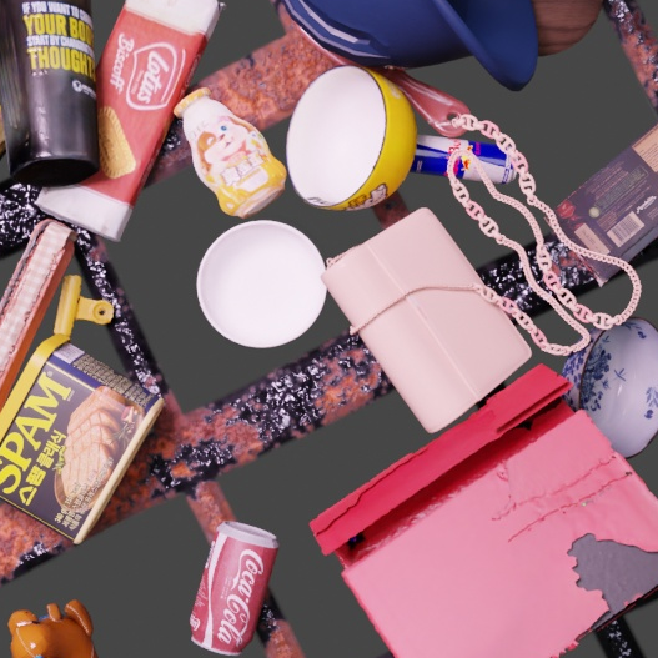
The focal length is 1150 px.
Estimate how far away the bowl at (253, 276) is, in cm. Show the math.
Edges: (195, 287), (326, 288)
Actual span ~ 10.8 cm
Span in the image = sqrt((326 - 195)**2 + (288 - 287)**2) = 131 px
Depth = focal length * actual span / span in the image = 1150 * 10.8 / 131 = 94.8 cm
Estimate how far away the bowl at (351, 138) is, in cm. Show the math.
Edges: (351, 66), (351, 210)
Actual span ~ 11.8 cm
Span in the image = 210 - 66 = 144 px
Depth = focal length * actual span / span in the image = 1150 * 11.8 / 144 = 94.2 cm
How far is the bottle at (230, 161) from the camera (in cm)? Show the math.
Edges: (187, 95), (267, 206)
Actual span ~ 11.4 cm
Span in the image = sqrt((267 - 187)**2 + (206 - 95)**2) = 137 px
Depth = focal length * actual span / span in the image = 1150 * 11.4 / 137 = 95.7 cm
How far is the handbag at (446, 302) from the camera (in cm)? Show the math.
Edges: (449, 123), (631, 317)
Actual span ~ 20.3 cm
Span in the image = sqrt((631 - 449)**2 + (317 - 123)**2) = 266 px
Depth = focal length * actual span / span in the image = 1150 * 20.3 / 266 = 87.8 cm
